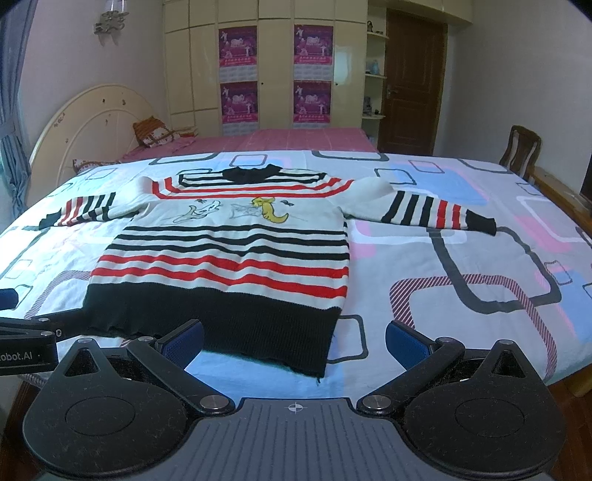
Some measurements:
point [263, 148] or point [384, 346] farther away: point [263, 148]
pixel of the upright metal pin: not visible
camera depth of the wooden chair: 1.75 meters
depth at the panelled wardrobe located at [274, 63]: 2.31 meters
